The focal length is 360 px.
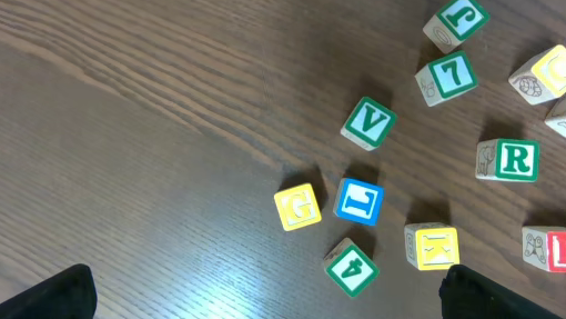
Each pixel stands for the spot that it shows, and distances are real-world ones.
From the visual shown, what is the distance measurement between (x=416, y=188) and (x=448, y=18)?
13.4cm

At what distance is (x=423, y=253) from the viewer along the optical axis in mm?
271

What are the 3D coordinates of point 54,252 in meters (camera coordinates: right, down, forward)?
(-0.206, 0.084, 0.312)

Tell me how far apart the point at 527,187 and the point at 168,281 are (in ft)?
1.01

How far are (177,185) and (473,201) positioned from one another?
0.25m

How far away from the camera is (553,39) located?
12.00 inches

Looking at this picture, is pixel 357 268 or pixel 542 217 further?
pixel 542 217

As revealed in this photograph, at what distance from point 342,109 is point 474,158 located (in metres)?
0.12

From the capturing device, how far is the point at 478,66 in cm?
30.6

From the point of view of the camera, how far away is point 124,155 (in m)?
0.31

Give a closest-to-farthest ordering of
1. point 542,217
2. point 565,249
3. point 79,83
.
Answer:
1. point 565,249
2. point 542,217
3. point 79,83

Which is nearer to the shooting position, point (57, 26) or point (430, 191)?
point (430, 191)

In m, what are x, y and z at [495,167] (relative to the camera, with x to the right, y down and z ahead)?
(0.157, 0.006, 0.274)

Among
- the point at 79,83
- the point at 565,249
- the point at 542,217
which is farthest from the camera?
the point at 79,83

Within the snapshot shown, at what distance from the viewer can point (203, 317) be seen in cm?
30.5

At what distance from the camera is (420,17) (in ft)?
1.02

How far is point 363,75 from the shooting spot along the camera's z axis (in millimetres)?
310

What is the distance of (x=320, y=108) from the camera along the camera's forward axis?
31.0 centimetres

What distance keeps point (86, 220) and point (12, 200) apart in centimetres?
7.4

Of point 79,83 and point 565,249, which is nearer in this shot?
point 565,249

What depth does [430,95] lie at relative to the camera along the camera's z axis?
29.4cm

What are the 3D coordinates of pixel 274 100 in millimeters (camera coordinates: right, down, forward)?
(-8, -51, 312)

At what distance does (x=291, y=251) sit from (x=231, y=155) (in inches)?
3.80
